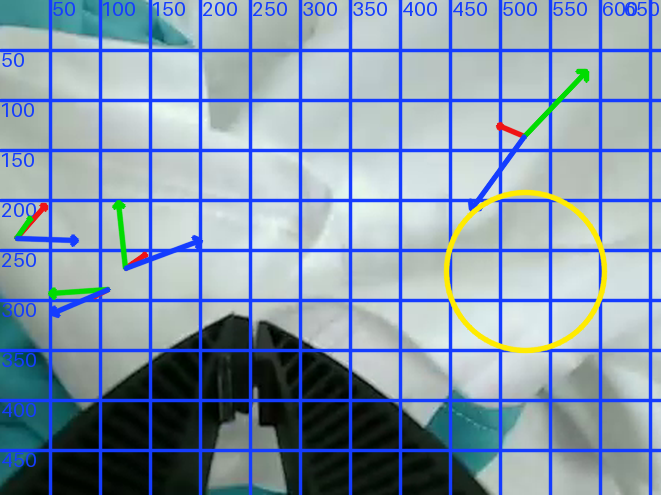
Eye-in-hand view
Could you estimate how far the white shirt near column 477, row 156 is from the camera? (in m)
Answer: 0.168 m
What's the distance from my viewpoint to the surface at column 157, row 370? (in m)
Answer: 0.112 m
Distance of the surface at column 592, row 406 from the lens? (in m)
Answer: 0.172 m
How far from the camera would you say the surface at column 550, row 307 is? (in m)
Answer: 0.159 m
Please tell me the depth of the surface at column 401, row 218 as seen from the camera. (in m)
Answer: 0.164 m
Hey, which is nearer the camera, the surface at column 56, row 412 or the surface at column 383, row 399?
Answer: the surface at column 383, row 399
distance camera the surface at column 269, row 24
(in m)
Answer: 0.175 m
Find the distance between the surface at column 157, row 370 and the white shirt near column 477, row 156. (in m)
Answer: 0.096 m
